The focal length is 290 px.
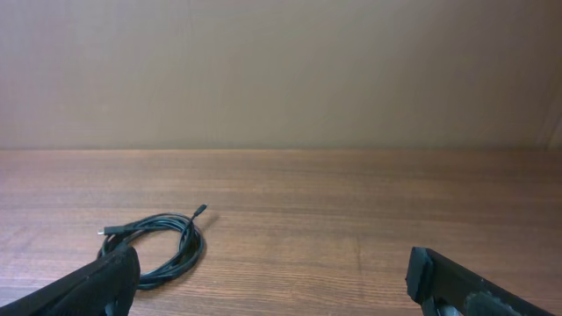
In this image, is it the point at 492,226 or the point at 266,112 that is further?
the point at 266,112

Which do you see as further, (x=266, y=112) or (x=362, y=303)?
(x=266, y=112)

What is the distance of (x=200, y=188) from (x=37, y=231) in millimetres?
239

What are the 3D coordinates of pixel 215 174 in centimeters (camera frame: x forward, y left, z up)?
(54.7, 12.0, -3.3)

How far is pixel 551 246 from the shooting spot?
343 mm

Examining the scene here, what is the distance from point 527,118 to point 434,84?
0.21 m

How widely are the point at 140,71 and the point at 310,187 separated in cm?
43.3

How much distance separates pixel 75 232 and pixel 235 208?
0.23m

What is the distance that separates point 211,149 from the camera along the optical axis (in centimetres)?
65.2

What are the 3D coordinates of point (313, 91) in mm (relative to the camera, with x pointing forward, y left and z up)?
(591, -74, 136)

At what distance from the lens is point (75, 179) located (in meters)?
0.55

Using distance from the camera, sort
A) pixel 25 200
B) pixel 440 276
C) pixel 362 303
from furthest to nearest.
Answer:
1. pixel 25 200
2. pixel 362 303
3. pixel 440 276

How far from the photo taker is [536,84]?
54.5 centimetres

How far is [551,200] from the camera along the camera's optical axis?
0.43m

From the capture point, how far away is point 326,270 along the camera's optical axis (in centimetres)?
32.6

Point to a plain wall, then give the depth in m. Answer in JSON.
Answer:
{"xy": [281, 70], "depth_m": 0.578}

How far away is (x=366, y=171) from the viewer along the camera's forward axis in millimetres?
530

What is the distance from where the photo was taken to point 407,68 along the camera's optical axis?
555 mm
